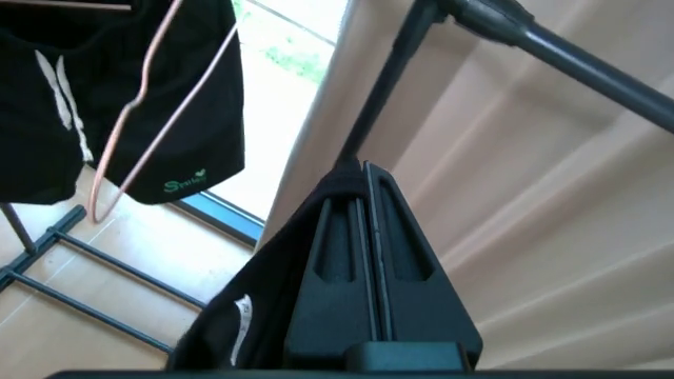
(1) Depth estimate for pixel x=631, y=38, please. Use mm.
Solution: approximately 418 millimetres
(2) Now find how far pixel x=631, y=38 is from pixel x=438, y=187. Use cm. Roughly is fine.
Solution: approximately 36 centimetres
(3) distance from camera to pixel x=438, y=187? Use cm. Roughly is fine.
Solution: approximately 68 centimetres
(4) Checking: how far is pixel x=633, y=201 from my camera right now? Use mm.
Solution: approximately 541 millimetres
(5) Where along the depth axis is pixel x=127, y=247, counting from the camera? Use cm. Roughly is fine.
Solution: approximately 121 centimetres
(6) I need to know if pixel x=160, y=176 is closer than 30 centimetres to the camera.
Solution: nope
